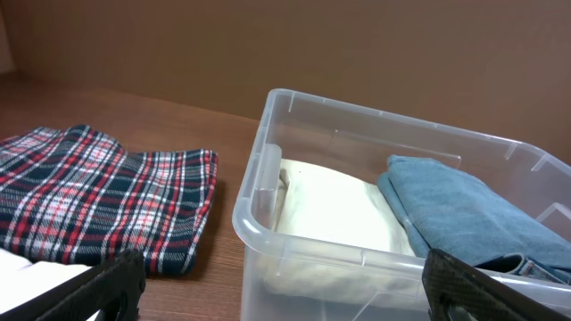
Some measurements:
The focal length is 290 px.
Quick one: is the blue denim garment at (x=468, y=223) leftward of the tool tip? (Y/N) N
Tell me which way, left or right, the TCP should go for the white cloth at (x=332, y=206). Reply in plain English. Right, that's it.
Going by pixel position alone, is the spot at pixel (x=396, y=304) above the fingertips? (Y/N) N.
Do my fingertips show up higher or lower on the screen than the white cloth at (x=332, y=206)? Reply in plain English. In the picture, the fingertips appear lower than the white cloth at (x=332, y=206).
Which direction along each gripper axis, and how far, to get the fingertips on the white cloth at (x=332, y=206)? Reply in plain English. The fingertips will meet the white cloth at (x=332, y=206) after a gripper-frame move of 5.0 cm to the right, 11.2 cm down and 19.3 cm forward.
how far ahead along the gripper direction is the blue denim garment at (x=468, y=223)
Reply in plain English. 15.1 cm in the pointing direction.
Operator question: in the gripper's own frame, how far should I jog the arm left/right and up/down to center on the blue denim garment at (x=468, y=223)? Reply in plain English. Go 17.5 cm to the right and 10.3 cm down.
